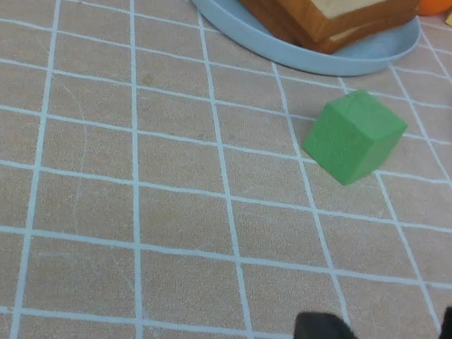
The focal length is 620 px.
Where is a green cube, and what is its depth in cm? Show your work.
Pixel: (356, 131)
Endpoints: (326, 170), (378, 102)
Size in the image = √((378 - 326)² + (170 - 102)²) = 86 px
True size ≈ 4.6 cm
Distance = focal length · true size / size in the image = 620 · 4.6 / 86 = 33.2 cm
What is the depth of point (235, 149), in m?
0.340
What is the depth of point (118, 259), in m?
0.267
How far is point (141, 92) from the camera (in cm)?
35.3
